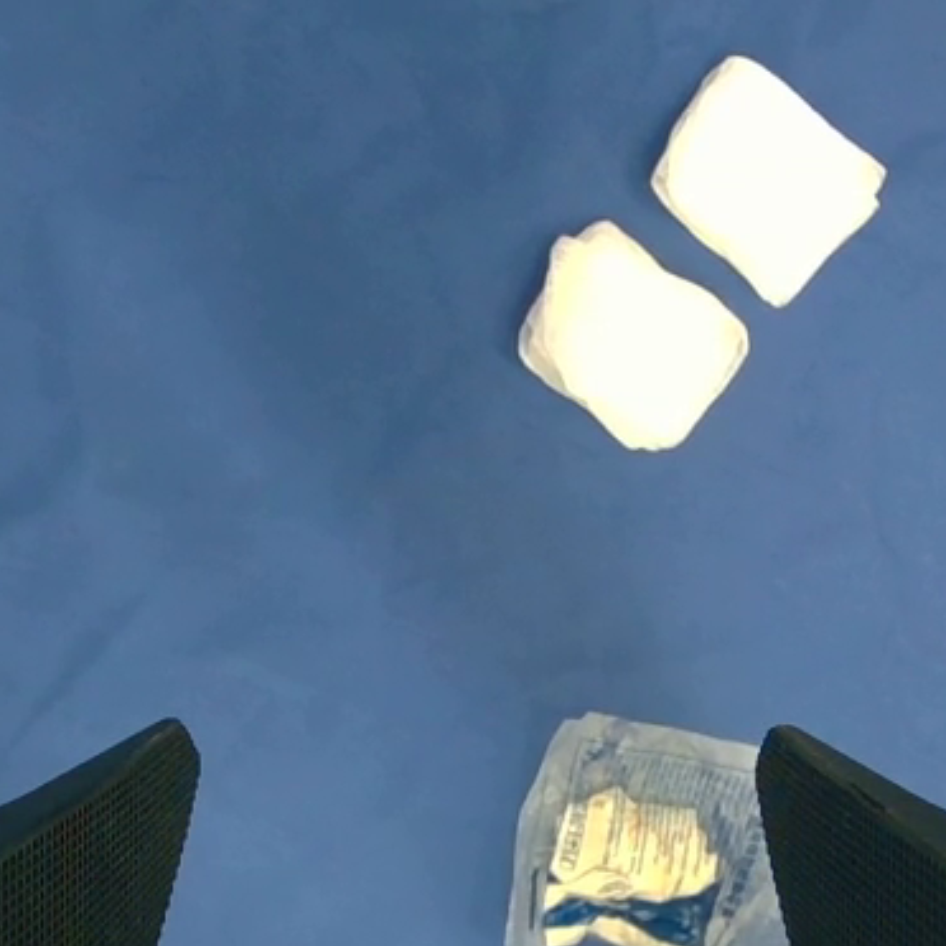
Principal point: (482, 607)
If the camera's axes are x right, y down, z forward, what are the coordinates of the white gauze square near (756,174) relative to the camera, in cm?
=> [8.9, -14.1, 32.0]
